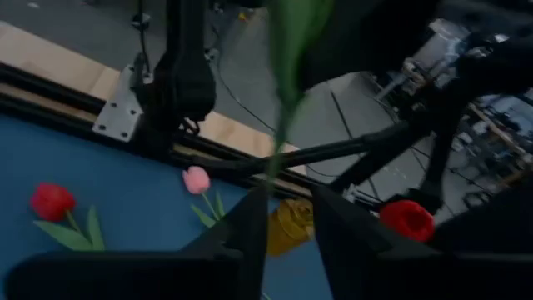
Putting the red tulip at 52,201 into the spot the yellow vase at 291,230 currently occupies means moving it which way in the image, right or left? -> right
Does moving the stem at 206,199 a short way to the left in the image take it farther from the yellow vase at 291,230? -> yes
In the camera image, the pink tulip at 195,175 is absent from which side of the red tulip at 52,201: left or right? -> left
